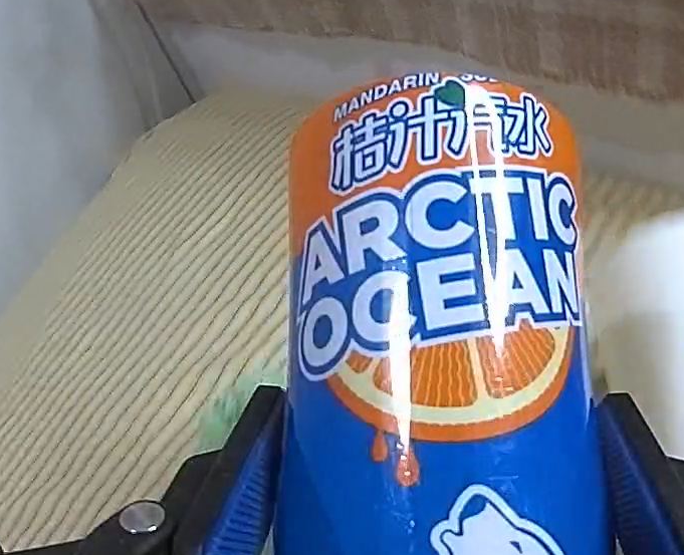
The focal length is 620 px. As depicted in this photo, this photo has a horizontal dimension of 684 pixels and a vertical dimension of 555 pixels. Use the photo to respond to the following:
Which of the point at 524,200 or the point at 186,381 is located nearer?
the point at 524,200

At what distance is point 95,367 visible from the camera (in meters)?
0.354

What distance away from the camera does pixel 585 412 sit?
9.6 cm

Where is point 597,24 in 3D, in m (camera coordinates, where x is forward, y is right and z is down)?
(0.241, 0.111, -0.112)

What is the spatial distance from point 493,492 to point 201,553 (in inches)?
1.66

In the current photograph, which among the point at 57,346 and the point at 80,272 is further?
the point at 80,272

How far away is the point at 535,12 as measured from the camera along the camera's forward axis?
256 millimetres

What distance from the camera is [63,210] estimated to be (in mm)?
499

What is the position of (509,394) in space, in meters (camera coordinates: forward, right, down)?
(0.090, 0.025, 0.018)

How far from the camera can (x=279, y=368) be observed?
309 millimetres

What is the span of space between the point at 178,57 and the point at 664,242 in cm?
43.6

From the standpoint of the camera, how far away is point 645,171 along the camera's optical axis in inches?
11.54

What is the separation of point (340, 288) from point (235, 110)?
1.299 feet

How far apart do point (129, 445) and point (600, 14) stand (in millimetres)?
315

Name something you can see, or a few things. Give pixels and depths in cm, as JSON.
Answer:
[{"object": "striped mat", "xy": [108, 303], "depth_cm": 38.3}]

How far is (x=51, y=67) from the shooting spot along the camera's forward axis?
441 mm

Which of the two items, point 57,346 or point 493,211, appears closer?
point 493,211

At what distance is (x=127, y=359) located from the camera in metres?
0.348
